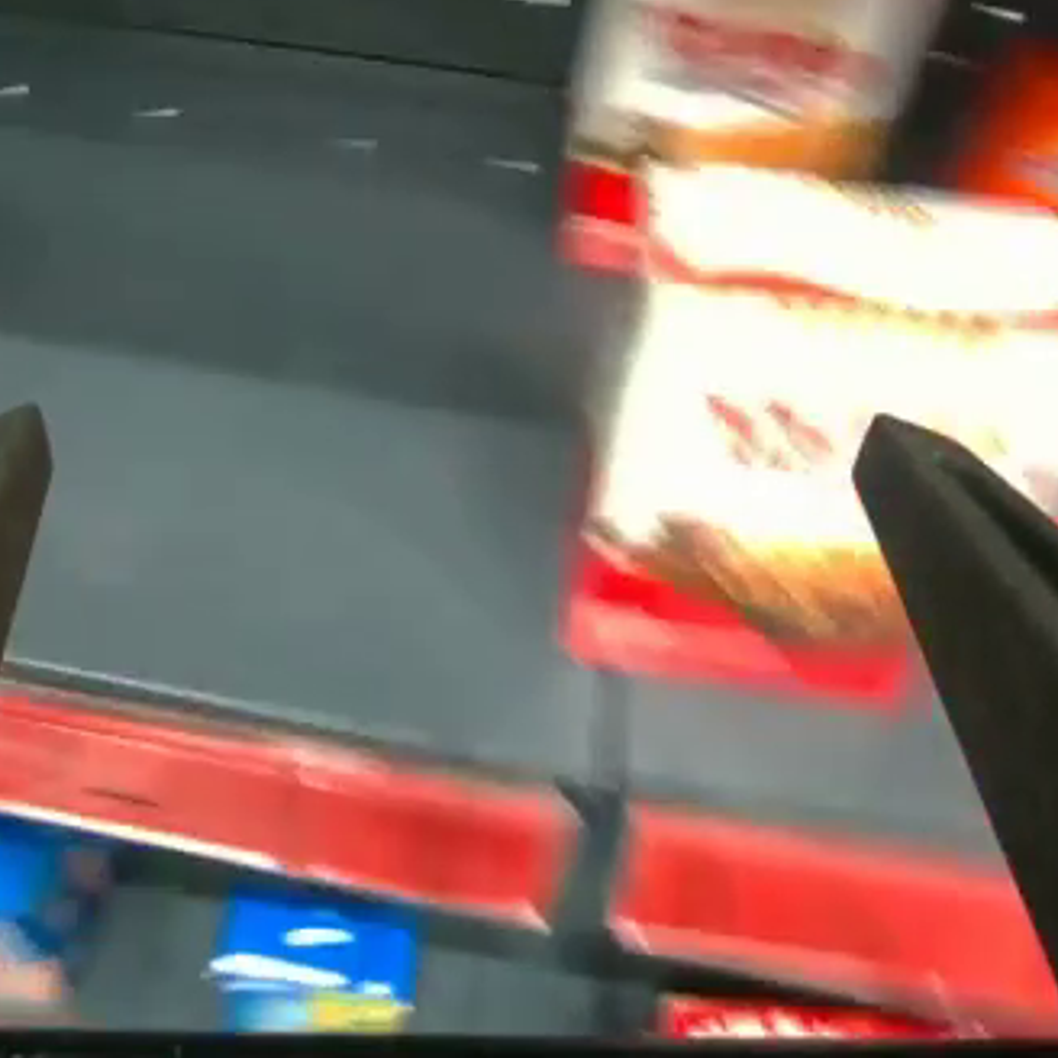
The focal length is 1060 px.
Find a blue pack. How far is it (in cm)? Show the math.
Pixel: (314, 966)
Edges: (214, 959), (414, 959)
Apparent span = 414 - 214 = 200 px
Actual span ~ 9.9 cm
Distance from the camera = focal length * actual span / apparent span = 1060 * 9.9 / 200 = 52.5 cm
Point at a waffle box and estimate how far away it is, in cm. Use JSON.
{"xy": [782, 333], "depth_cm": 23.2}
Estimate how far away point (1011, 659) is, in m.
0.09
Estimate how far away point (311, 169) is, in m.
0.47
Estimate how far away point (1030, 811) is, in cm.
9.2
